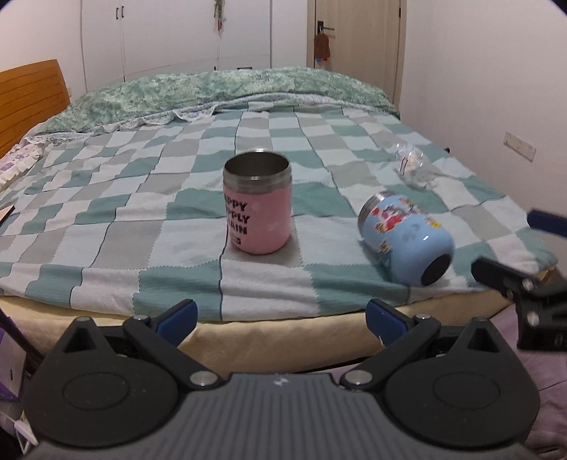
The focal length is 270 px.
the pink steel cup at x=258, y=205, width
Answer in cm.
7.5 cm
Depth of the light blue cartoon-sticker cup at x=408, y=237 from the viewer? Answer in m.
0.253 m
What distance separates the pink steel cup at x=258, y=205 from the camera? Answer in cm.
28.0 cm
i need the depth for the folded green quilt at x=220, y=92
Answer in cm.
94.2 cm
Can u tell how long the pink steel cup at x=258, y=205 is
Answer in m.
0.131 m
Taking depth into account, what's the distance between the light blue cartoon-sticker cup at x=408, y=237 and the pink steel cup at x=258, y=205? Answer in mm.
161 mm
